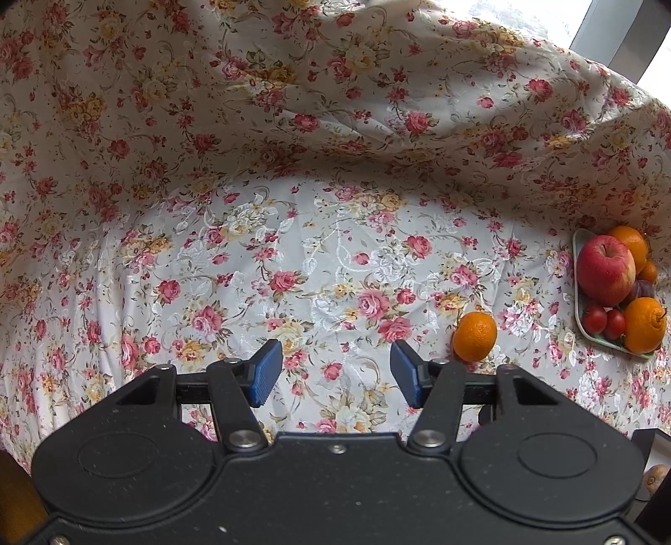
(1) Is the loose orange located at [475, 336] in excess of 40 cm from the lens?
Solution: no
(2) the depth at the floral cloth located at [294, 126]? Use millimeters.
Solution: roughly 278 mm
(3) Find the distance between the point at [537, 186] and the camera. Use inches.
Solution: roughly 11.5 in
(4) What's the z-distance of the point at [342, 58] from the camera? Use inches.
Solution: roughly 9.3 in
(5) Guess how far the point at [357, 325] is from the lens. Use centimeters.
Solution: roughly 26.4 cm
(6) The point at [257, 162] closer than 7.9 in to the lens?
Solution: no
